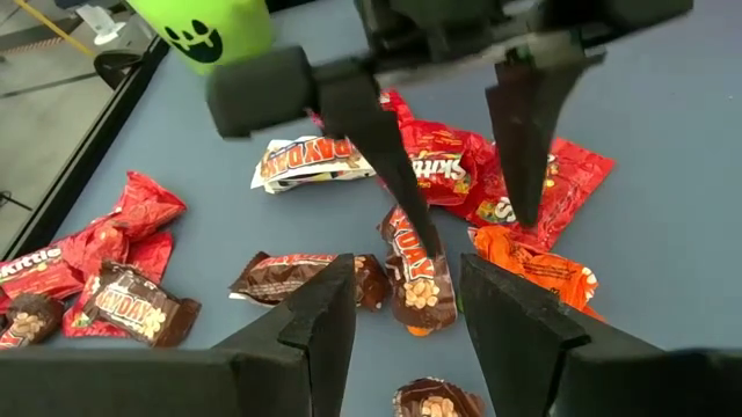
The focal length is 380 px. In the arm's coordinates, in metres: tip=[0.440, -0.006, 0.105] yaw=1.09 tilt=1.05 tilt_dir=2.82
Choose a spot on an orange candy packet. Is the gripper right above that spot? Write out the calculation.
Orange candy packet: at (562, 276)
Where the gripper would land: (449, 377)
Error right in the image ≈ 0.062 m
Error up in the image ≈ 0.037 m
Image right, in the arm's axes = (cos(yaw), sin(yaw)) = (cos(1.09), sin(1.09)) = (0.462, 0.887)
Image up, in the arm's axes = (-sin(yaw), cos(yaw)) = (-0.887, 0.462)
Move = error right × image right + error up × image up = 0.062 × (0.462, 0.887) + 0.037 × (-0.887, 0.462) = (-0.004, 0.072) m
Target = tip + move = (0.440, -0.006) + (-0.004, 0.072) = (0.436, 0.066) m
Distance to move = √((-0.004)² + 0.072²) = 0.072 m
Lined up (within 0.02 m)? 0.072 ≥ 0.02, so no
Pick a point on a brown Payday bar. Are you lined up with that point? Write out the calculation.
Brown Payday bar: at (155, 316)
Where the gripper would land: (449, 377)
Error right in the image ≈ -0.179 m
Error up in the image ≈ 0.043 m
Image right, in the arm's axes = (cos(yaw), sin(yaw)) = (cos(1.09), sin(1.09)) = (0.462, 0.887)
Image up, in the arm's axes = (-sin(yaw), cos(yaw)) = (-0.887, 0.462)
Move = error right × image right + error up × image up = -0.179 × (0.462, 0.887) + 0.043 × (-0.887, 0.462) = (-0.121, -0.139) m
Target = tip + move = (0.440, -0.006) + (-0.121, -0.139) = (0.319, -0.145) m
Distance to move = √((-0.121)² + (-0.139)²) = 0.184 m
Lined up (within 0.02 m)? 0.184 ≥ 0.02, so no
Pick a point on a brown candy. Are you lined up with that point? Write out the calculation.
Brown candy: at (429, 399)
Where the gripper would land: (449, 377)
Error right in the image ≈ -0.009 m
Error up in the image ≈ -0.014 m
Image right, in the arm's axes = (cos(yaw), sin(yaw)) = (cos(1.09), sin(1.09)) = (0.462, 0.887)
Image up, in the arm's axes = (-sin(yaw), cos(yaw)) = (-0.887, 0.462)
Move = error right × image right + error up × image up = -0.009 × (0.462, 0.887) + (-0.014) × (-0.887, 0.462) = (0.008, -0.014) m
Target = tip + move = (0.440, -0.006) + (0.008, -0.014) = (0.448, -0.020) m
Distance to move = √(0.008² + (-0.014)²) = 0.016 m
Lined up (within 0.02 m)? 0.016 < 0.02, so yes
